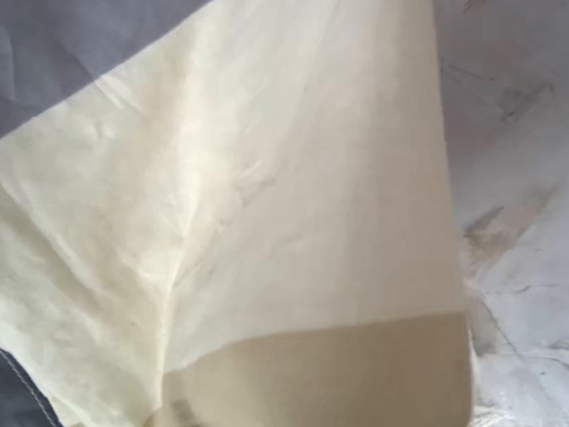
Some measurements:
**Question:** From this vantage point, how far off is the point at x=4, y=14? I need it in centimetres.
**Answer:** 13.5

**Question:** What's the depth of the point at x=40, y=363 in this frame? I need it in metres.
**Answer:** 0.146

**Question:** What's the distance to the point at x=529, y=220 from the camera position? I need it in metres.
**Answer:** 0.238

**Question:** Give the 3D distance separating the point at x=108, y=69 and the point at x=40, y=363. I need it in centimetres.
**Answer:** 8.3

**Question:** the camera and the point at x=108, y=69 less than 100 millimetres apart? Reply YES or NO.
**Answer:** NO.

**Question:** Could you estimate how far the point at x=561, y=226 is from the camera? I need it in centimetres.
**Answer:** 22.9

